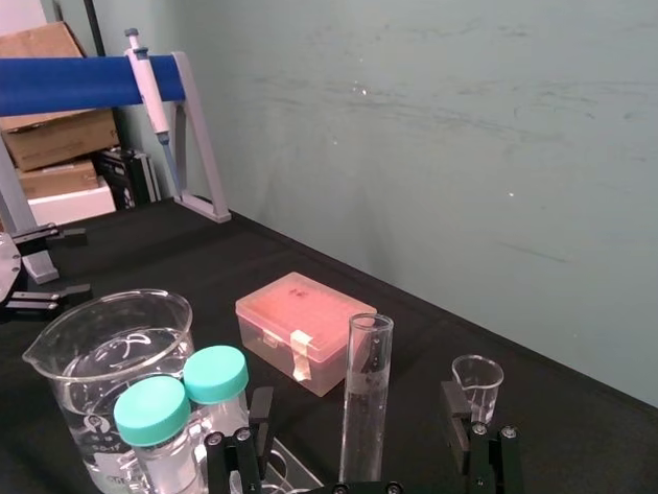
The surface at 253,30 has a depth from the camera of 994 millimetres.
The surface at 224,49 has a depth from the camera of 1109 millimetres.
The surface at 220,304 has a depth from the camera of 502 millimetres.
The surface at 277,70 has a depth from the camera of 980 millimetres.
